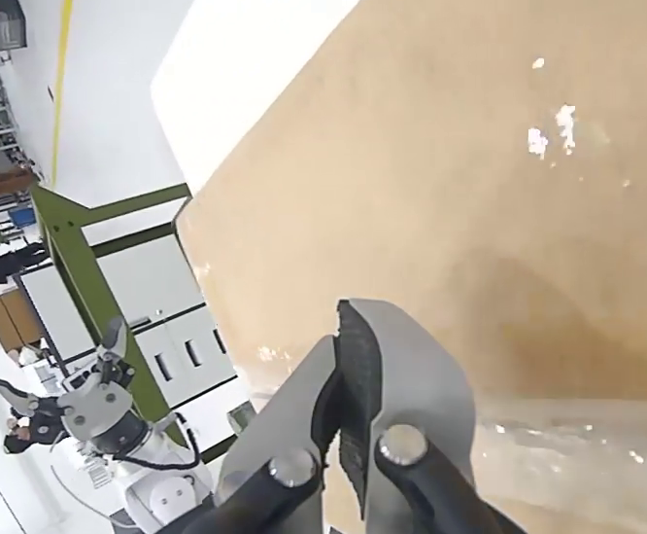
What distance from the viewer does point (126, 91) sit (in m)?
2.631

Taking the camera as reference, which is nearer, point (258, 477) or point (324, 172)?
point (258, 477)

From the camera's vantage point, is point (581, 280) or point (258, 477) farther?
point (581, 280)

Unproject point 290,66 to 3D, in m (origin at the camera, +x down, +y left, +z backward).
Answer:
(-0.170, 0.031, -0.425)

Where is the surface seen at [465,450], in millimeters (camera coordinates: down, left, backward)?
(37, -28, -89)

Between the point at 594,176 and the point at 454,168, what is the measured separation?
35 millimetres

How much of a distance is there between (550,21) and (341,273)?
10.7 cm

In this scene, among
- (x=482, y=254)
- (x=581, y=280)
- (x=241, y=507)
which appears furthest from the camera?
(x=482, y=254)

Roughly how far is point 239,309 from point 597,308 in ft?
0.684

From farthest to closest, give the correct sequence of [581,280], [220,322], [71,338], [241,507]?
[71,338] → [220,322] → [581,280] → [241,507]

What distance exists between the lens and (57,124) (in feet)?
13.334

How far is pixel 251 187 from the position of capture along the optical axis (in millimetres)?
210

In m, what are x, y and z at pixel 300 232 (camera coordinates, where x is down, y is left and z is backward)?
(-0.013, 0.011, -0.188)

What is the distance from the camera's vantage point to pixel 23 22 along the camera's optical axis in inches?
148.09

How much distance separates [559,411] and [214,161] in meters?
0.559

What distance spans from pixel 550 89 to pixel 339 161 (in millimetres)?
74

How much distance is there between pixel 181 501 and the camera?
530 millimetres

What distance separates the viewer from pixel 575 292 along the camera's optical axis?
100 millimetres

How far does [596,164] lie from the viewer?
0.088 m

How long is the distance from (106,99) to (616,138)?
3.313 meters

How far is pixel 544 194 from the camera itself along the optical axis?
10.0 centimetres

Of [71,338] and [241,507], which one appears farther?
[71,338]

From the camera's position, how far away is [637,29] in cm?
7.6
